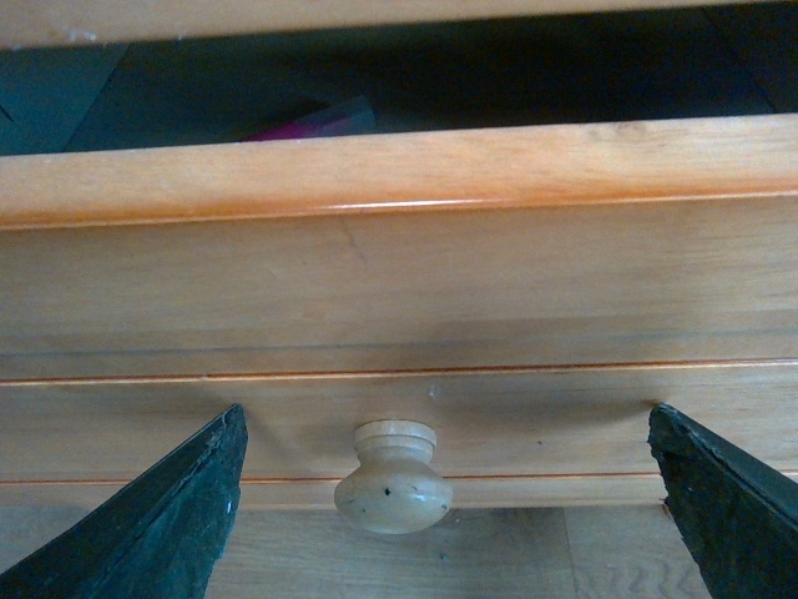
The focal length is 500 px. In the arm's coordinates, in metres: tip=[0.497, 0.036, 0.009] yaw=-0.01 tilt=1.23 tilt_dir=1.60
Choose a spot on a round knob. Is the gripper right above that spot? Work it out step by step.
Round knob: pixel (394, 496)
Where the gripper would land: (438, 416)
Gap right in the image: about -0.009 m
Gap up in the image: about -0.015 m
Image right, in the arm's axes = (cos(yaw), sin(yaw)) = (cos(-0.01), sin(-0.01)) = (1.000, -0.010)
Image up, in the arm's axes = (-sin(yaw), cos(yaw)) = (0.010, 1.000)
Move = gap right * image right + gap up * image up = -0.009 * (1.000, -0.010) + (-0.015) * (0.010, 1.000) = (-0.009, -0.015) m
Goal = tip + move = (0.497, 0.036) + (-0.009, -0.015) = (0.488, 0.021) m
Distance to move = sqrt((-0.009)^2 + (-0.015)^2) = 0.017 m
Lined up (within 0.02 m)? 0.017 < 0.02, so yes
